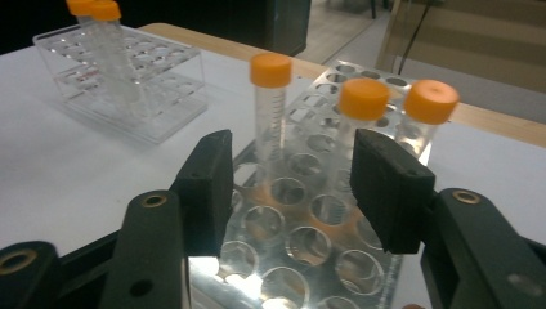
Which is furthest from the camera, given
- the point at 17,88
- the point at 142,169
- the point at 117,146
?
the point at 17,88

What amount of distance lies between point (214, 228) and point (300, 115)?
13.7 centimetres

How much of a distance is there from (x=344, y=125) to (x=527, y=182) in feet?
0.84

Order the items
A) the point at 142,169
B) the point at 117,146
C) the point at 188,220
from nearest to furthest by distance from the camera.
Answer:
the point at 188,220
the point at 142,169
the point at 117,146

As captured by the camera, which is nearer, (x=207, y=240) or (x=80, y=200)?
(x=207, y=240)

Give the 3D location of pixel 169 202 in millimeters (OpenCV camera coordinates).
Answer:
(-26, 12, 71)

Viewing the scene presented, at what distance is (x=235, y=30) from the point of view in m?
1.42

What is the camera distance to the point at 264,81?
136 mm

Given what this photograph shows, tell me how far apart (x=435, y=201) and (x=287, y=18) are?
1.79 meters

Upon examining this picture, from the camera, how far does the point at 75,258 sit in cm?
6.5

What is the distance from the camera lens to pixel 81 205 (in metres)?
0.22

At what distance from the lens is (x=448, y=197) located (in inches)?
2.75

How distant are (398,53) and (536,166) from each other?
1254mm

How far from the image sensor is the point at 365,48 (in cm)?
234.9

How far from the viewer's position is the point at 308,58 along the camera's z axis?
2115mm

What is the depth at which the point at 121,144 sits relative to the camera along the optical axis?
0.919 ft

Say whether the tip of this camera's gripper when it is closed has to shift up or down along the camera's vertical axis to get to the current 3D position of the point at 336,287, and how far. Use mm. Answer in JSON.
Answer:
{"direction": "down", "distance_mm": 47}

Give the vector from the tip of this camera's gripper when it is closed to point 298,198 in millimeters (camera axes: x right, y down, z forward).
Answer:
(4, 16, 32)

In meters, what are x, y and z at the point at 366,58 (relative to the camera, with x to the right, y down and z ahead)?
(0.736, -0.753, 2.193)

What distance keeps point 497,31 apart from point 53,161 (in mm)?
1505

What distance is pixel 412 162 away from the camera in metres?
0.08

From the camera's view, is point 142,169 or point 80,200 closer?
point 80,200

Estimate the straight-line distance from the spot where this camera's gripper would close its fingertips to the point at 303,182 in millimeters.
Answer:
43

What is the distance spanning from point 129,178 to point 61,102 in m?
0.17

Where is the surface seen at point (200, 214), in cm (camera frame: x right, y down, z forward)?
(-2.0, 1.7, 7.9)

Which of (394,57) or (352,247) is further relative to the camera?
(394,57)

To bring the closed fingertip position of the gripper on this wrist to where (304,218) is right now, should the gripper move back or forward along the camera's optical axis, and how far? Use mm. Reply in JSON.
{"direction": "forward", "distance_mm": 23}
